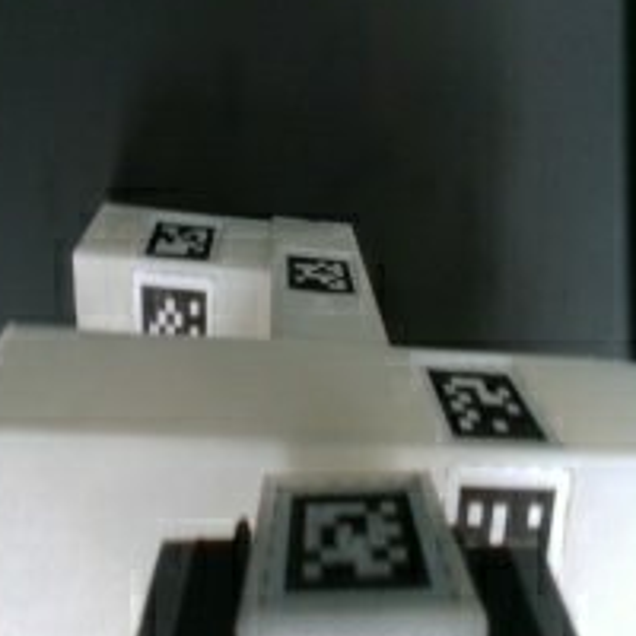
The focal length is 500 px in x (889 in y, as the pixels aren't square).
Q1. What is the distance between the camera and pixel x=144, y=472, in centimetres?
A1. I'd estimate 8.9 cm.

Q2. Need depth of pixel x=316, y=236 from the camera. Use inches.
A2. About 6.8 in.

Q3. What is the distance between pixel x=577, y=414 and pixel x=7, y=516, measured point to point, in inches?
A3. They're about 4.4 in apart.

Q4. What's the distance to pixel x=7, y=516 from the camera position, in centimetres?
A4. Maybe 8.8 cm.

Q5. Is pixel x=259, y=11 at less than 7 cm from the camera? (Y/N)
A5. N

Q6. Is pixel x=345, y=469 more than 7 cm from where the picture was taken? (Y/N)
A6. Y

